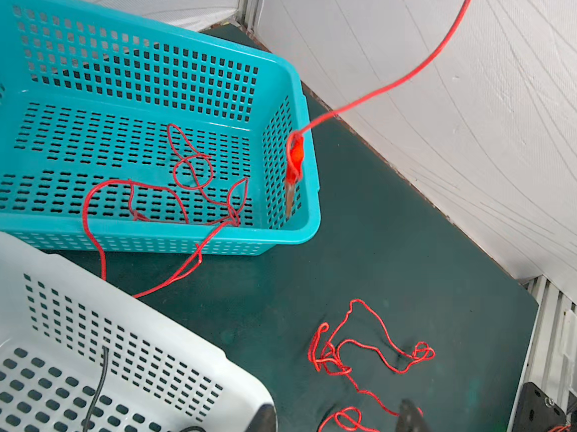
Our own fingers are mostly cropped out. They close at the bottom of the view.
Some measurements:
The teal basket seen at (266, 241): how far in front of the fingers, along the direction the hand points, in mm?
214mm

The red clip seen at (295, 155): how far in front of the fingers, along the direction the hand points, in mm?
310mm

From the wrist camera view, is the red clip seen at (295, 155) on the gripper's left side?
yes

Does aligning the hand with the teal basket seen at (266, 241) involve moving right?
no

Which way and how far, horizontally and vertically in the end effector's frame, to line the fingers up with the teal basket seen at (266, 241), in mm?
65mm to the left, 59mm down

